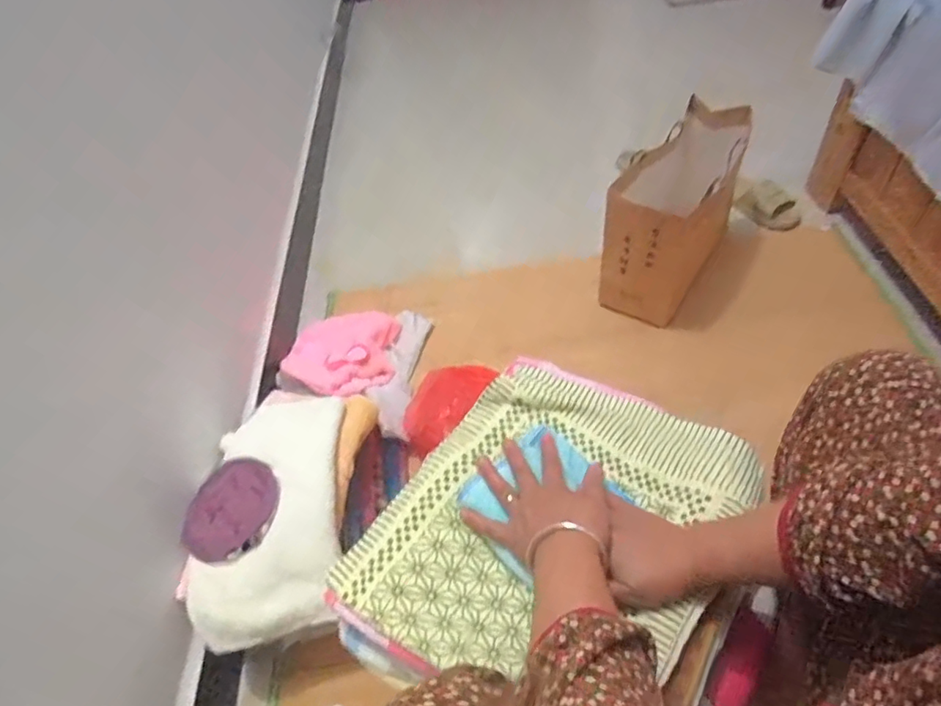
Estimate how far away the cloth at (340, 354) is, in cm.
106.4
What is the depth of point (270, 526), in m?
0.719
